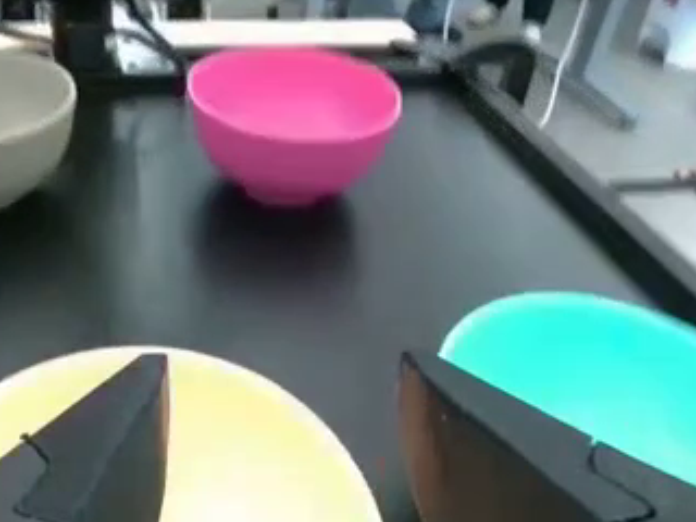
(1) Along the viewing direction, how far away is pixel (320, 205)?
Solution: 514 millimetres
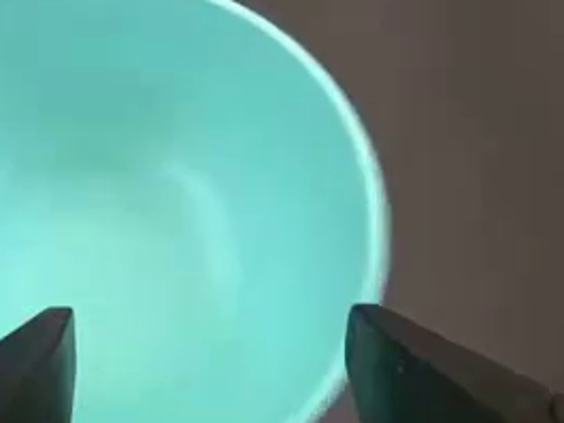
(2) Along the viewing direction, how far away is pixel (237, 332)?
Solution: 210 millimetres
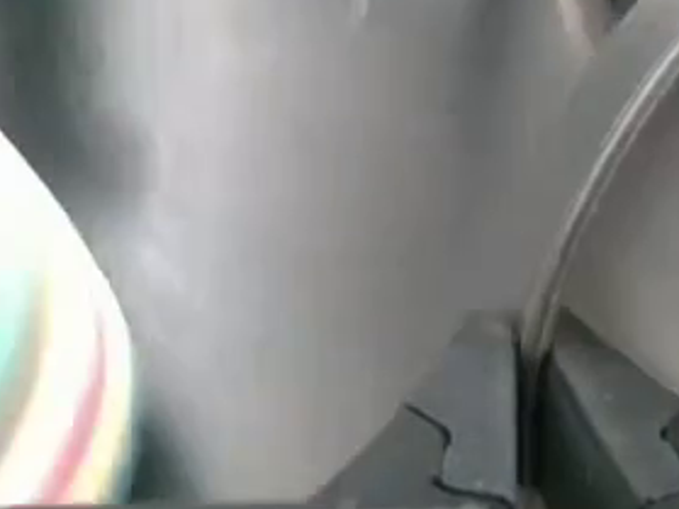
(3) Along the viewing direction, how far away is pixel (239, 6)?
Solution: 412 millimetres
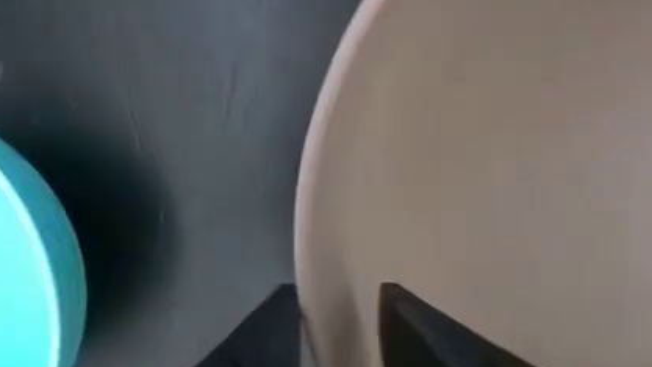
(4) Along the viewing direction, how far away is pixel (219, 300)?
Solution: 223 millimetres
